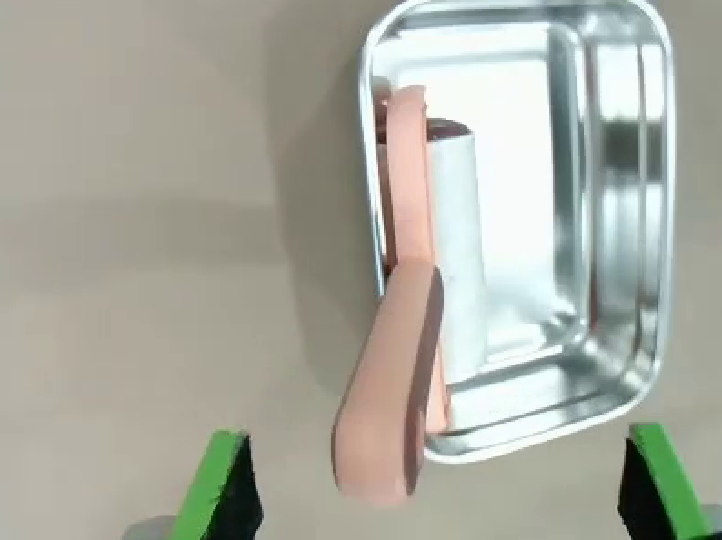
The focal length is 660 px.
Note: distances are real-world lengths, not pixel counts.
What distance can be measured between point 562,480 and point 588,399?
0.096 m

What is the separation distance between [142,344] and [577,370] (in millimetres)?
202

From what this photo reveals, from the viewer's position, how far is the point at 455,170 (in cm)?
23.8

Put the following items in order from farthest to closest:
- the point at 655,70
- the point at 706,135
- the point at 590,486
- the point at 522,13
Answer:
the point at 590,486 > the point at 706,135 > the point at 522,13 > the point at 655,70

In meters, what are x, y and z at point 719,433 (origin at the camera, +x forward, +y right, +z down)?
(0.380, 0.233, 0.109)

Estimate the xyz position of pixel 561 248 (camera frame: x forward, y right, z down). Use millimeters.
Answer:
(309, 96, -10)

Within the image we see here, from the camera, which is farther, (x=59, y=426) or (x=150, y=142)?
(x=59, y=426)

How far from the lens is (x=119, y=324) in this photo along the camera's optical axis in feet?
0.896

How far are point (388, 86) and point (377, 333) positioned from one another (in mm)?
129

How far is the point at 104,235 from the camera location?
0.858 ft

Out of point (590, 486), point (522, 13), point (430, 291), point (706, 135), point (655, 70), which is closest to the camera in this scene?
point (430, 291)

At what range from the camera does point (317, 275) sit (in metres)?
0.287

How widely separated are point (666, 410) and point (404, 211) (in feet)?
0.792

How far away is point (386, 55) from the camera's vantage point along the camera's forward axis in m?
0.263

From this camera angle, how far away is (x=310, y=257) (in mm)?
284

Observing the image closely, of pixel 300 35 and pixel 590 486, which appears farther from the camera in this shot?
pixel 590 486

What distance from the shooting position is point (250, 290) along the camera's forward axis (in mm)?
282

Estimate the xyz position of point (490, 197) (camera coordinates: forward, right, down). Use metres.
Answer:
(0.293, 0.058, -0.033)

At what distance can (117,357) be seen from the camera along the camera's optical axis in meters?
0.277

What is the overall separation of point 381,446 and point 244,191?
0.532 ft

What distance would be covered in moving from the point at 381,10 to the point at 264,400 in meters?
0.180

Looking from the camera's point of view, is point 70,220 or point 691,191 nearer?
point 70,220

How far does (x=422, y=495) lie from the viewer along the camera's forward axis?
33.5 cm
